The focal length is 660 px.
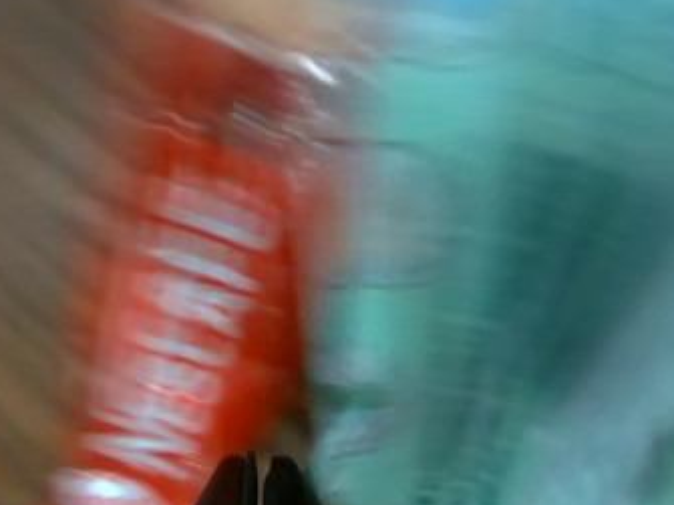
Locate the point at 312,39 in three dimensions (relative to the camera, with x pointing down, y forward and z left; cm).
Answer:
(-2.7, 8.2, 0.3)

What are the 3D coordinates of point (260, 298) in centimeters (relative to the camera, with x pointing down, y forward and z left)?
(0.7, 9.8, 1.2)

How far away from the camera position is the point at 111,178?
0.10 meters

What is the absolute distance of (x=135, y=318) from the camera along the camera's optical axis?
10.3 cm

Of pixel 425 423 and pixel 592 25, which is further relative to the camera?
pixel 425 423

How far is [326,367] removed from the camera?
10.1 centimetres

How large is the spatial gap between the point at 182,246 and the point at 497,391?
0.05 m

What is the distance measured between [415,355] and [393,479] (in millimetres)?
23

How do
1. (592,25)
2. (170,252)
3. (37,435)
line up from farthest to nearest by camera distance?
(37,435), (170,252), (592,25)

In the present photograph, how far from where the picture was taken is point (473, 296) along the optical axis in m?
0.09

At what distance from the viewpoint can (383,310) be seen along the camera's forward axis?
0.316 ft

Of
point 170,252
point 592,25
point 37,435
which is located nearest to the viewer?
point 592,25

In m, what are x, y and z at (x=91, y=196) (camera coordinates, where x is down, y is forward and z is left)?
(-0.009, 0.097, 0.038)

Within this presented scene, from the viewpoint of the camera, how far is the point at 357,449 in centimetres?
10.6

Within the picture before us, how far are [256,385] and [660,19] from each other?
7.3cm

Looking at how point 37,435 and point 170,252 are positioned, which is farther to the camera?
point 37,435

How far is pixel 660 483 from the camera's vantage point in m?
0.10

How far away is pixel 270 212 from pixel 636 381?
0.06 meters

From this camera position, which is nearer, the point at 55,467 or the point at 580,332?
the point at 580,332

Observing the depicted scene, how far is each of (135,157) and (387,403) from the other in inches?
2.09

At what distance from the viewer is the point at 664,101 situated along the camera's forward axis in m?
0.08

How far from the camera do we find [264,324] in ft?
0.33
